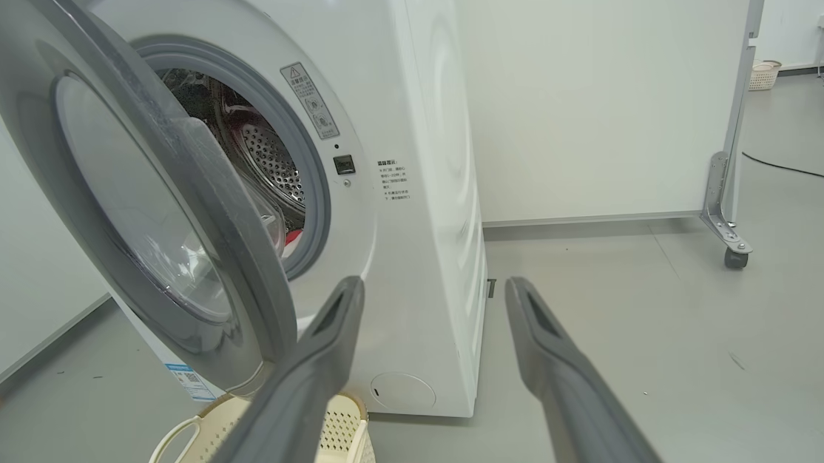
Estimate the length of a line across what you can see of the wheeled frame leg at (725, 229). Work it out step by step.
Actual size: about 23.3 cm
Endpoints: (710, 168), (735, 267)
Size in pixels = sqrt((735 - 710)^2 + (267 - 168)^2) = 102 px
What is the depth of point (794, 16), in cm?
182.9
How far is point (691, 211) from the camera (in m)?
0.88
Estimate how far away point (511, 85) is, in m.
0.80
